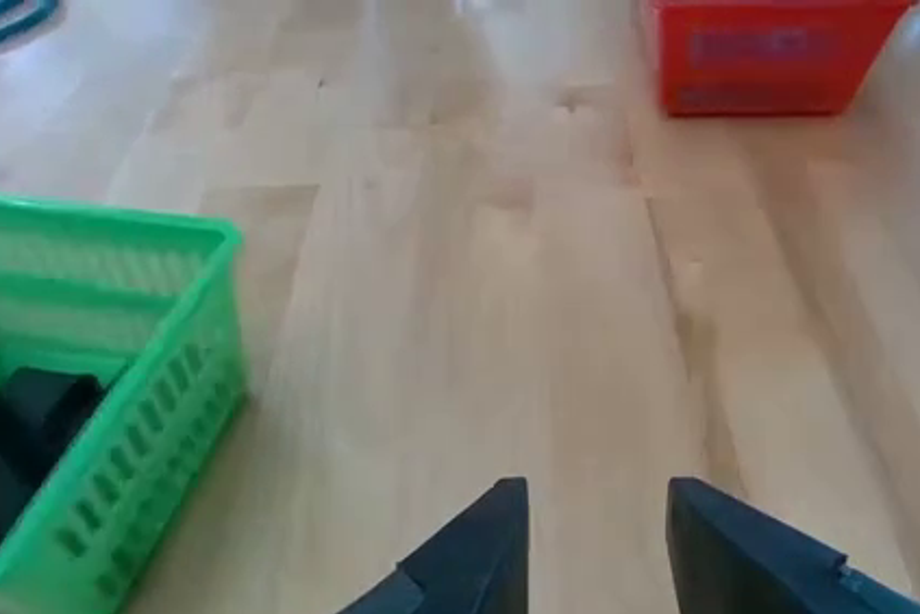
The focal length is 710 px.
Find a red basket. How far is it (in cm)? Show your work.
Location: (753, 55)
Opposite edges: (653, 57), (875, 57)
Size in pixels = 875 - 653 = 222 px
Physical size ≈ 9.6 cm
Distance from the camera = focal length * physical size / size in pixels = 710 * 9.6 / 222 = 30.7 cm
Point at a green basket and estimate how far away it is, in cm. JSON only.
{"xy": [85, 286], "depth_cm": 21.4}
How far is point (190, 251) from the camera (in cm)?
19.8
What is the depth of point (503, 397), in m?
0.23
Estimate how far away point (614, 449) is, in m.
0.21
